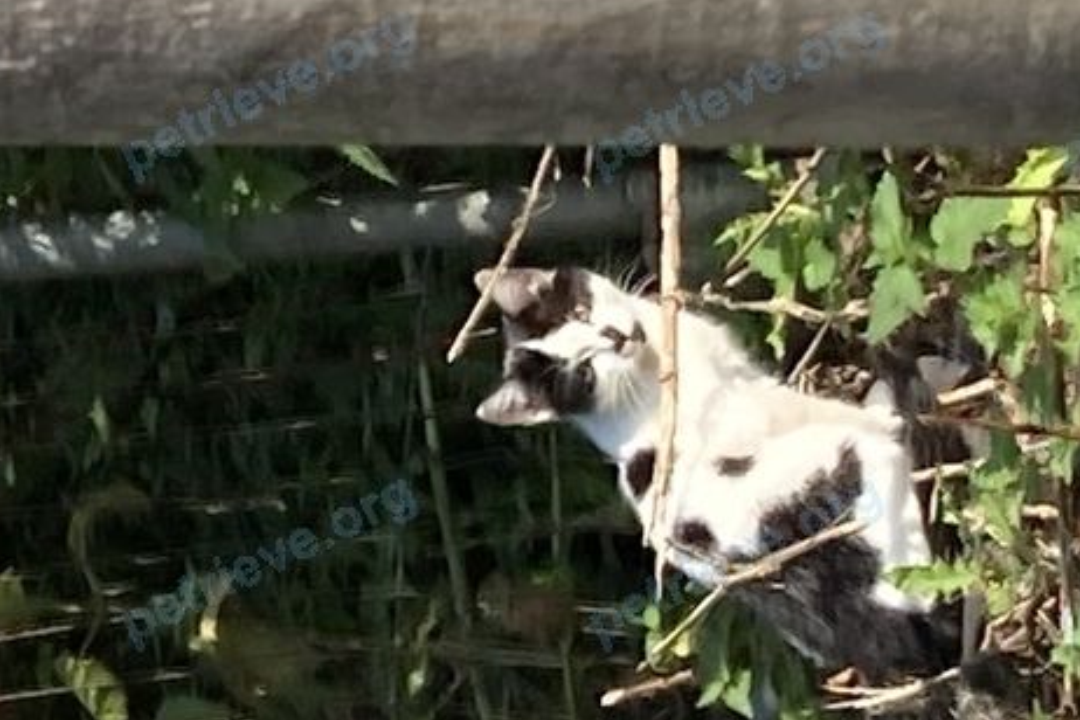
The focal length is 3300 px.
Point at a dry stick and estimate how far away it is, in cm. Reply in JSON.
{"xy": [665, 361], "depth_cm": 190.5}
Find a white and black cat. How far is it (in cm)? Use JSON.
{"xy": [744, 482], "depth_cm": 193.2}
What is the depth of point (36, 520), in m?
2.230
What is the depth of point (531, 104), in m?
1.018
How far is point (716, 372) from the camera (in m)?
1.995
